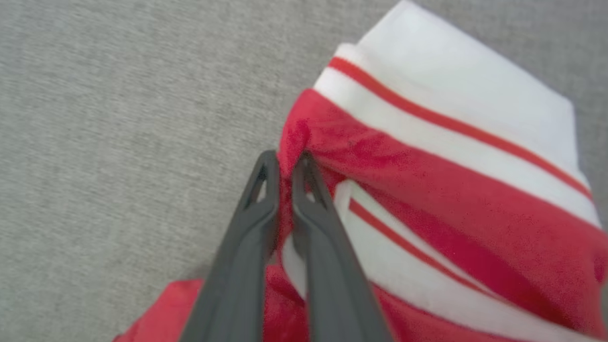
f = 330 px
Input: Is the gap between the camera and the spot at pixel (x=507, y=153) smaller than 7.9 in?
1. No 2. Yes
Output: 2
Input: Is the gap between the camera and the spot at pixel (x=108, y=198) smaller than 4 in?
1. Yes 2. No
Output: 2
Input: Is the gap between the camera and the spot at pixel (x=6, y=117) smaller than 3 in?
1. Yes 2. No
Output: 2
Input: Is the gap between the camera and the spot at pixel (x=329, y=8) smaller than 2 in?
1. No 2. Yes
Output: 1
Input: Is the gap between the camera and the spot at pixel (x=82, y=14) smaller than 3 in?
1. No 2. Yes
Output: 1
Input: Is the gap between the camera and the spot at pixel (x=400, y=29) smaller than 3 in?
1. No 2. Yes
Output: 1
